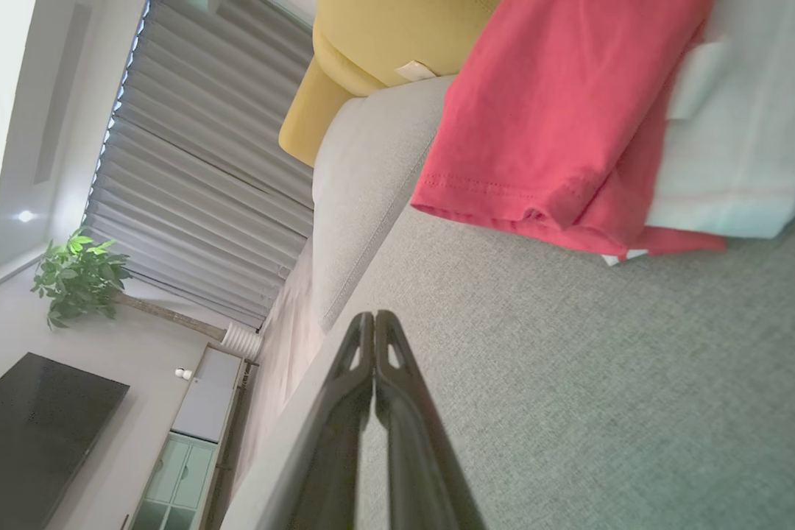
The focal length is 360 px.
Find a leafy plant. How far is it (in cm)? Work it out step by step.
Position in the image: (80, 271)
Endpoints: (62, 327), (94, 244)
Size in the image = sqrt((94 - 62)^2 + (327 - 244)^2) = 89 px
Physical size ≈ 76.4 cm
Depth = focal length * physical size / size in the image = 360 * 76.4 / 89 = 309.0 cm
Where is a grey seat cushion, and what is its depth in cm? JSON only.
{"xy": [372, 201], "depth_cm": 67.5}
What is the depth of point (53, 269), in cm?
296.8
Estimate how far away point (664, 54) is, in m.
0.122
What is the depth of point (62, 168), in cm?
337.5
